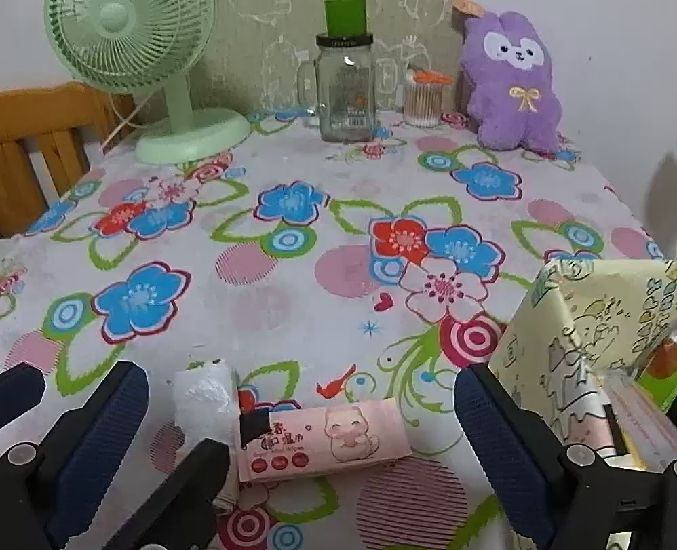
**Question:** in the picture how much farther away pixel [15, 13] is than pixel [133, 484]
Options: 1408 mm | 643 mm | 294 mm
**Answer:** 294 mm

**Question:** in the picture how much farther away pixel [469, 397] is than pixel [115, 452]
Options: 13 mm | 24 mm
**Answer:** 24 mm

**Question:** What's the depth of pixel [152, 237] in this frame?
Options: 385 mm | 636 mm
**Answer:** 385 mm

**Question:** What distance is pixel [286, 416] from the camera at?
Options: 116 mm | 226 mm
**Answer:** 226 mm

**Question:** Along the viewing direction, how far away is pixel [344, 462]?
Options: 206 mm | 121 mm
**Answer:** 206 mm

